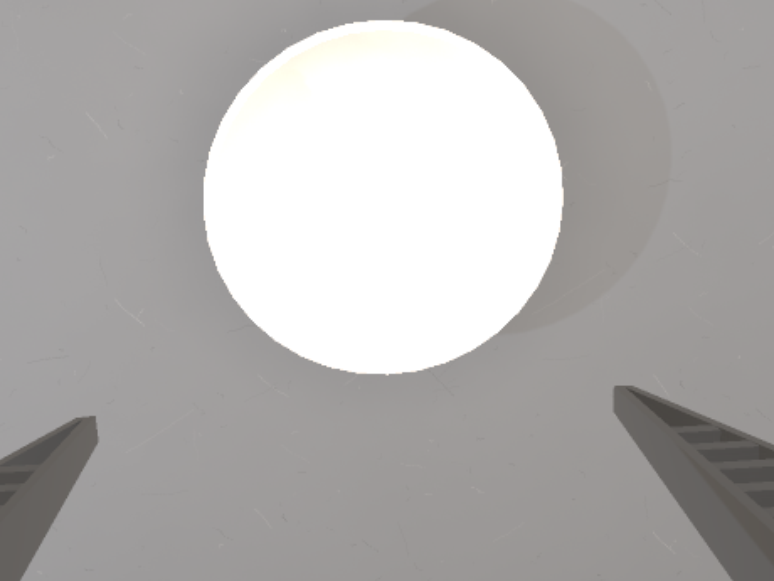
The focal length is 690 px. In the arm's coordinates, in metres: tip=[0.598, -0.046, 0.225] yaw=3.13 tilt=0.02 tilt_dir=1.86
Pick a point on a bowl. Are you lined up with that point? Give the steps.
Bowl: pixel (382, 197)
Where the gripper would land: (346, 237)
Gap right in the image ≈ 0.014 m
Gap up in the image ≈ 0.013 m
Image right, in the arm's axes = (cos(yaw), sin(yaw)) = (cos(3.13), sin(3.13)) = (-1.000, 0.012)
Image up, in the arm's axes = (-sin(yaw), cos(yaw)) = (-0.012, -1.000)
Move = gap right * image right + gap up * image up = 0.014 * (-1.000, 0.012) + 0.013 * (-0.012, -1.000) = (-0.014, -0.013) m
New position = tip + move = (0.598, -0.046) + (-0.014, -0.013) = (0.584, -0.059) m
Length of the move = sqrt((-0.014)^2 + (-0.013)^2) = 0.019 m
Lined up (within 0.02 m)? 0.019 < 0.02, so yes
